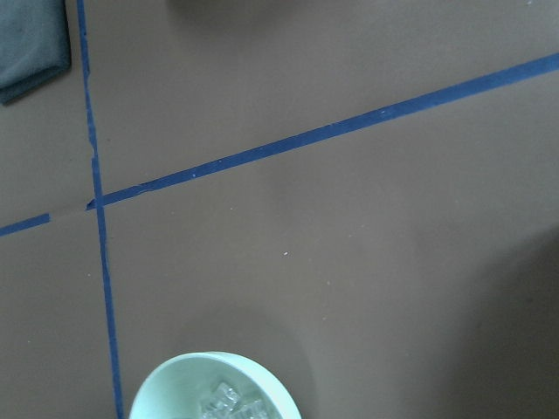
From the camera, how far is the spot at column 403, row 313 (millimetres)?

approx. 273 millimetres

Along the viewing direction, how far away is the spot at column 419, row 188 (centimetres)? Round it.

approx. 27 centimetres

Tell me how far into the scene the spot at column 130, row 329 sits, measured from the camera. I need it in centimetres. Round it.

approx. 37 centimetres

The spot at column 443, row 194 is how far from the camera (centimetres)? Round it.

approx. 27 centimetres

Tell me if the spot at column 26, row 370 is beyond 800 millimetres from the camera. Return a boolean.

false

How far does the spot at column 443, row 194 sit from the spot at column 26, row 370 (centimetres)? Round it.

approx. 45 centimetres

